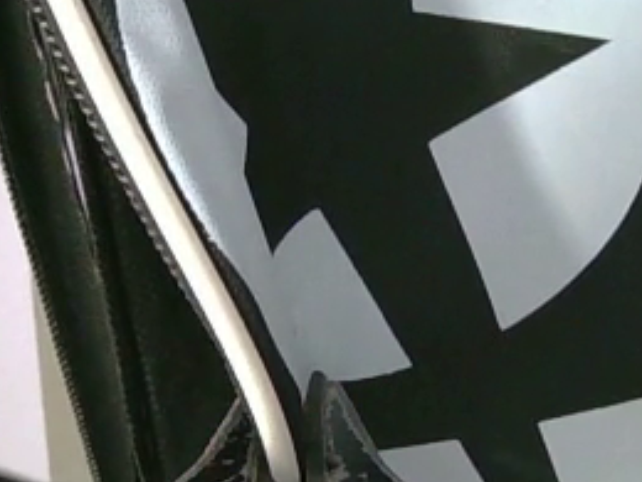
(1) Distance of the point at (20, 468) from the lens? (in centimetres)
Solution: 89.2 centimetres
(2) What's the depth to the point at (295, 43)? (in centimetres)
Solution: 15.4 centimetres
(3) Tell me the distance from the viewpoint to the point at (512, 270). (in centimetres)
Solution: 17.8 centimetres
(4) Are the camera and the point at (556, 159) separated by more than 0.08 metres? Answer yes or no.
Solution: Yes
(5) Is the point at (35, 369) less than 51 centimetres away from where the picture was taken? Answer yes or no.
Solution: No
